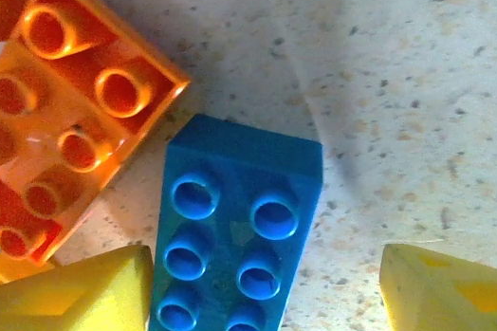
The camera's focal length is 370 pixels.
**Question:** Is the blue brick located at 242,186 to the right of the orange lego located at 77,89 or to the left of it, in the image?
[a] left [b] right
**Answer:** [b]

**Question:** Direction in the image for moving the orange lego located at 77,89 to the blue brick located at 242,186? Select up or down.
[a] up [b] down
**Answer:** [b]

